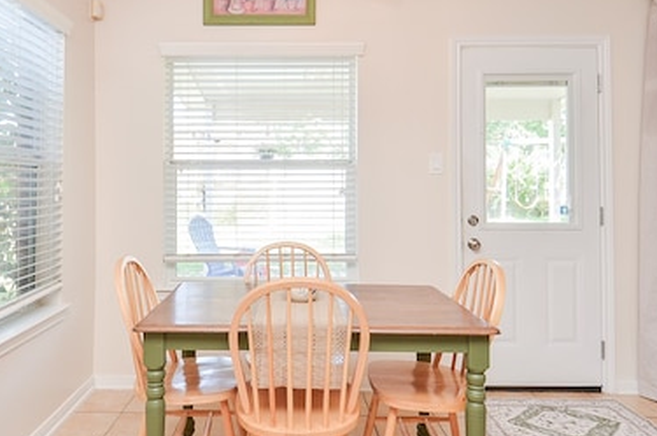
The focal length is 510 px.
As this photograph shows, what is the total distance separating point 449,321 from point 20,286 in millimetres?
1887

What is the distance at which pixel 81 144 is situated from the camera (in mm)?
2766

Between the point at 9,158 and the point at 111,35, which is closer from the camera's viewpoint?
the point at 9,158

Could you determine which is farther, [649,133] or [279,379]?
[649,133]

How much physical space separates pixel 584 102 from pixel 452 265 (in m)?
1.26

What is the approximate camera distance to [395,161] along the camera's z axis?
3.10 m

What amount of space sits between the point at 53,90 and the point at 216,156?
3.14 ft

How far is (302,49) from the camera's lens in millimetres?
2989

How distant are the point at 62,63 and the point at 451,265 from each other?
248cm

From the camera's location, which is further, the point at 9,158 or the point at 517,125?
the point at 517,125

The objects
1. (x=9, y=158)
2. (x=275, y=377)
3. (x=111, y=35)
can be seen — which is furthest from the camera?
(x=111, y=35)

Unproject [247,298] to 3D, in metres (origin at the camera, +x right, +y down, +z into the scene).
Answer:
(-0.24, 0.24, 1.49)

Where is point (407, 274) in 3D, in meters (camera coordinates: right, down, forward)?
(0.47, 0.34, 3.14)

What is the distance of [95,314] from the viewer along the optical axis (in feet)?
9.89

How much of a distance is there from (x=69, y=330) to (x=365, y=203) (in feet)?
5.97

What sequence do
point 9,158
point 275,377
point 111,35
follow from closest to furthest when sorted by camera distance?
point 275,377 → point 9,158 → point 111,35

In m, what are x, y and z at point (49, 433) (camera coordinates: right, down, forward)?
(-1.37, 1.05, 2.40)

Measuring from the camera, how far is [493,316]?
6.33ft

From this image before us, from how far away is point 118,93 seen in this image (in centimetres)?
297

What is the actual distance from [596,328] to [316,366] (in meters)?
2.21

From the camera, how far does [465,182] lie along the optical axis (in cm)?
312

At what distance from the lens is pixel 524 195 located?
3162 millimetres

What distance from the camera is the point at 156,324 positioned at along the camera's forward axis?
1663 millimetres
